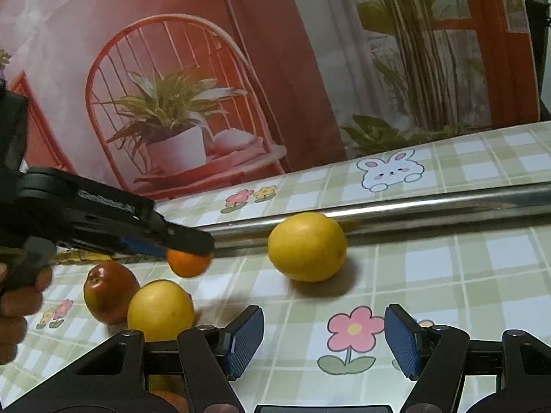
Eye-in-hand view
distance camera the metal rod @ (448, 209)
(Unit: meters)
0.261 meters.
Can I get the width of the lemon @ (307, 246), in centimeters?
6.1 centimeters.
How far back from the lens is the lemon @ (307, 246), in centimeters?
24.8 centimeters.
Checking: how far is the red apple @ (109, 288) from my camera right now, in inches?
11.5 inches.
